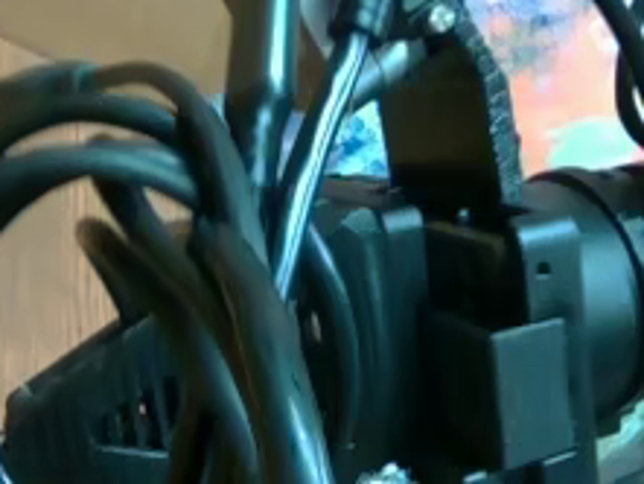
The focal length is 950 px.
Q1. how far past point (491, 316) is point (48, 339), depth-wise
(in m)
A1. 0.436

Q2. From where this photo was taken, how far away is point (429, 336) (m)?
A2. 0.190

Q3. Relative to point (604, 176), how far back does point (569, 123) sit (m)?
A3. 0.699

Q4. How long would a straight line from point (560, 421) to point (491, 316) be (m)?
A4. 0.024

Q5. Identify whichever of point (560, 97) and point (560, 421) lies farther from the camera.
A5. point (560, 97)

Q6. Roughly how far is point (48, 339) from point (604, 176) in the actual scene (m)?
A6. 0.465

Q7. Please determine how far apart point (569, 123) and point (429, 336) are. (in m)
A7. 0.783

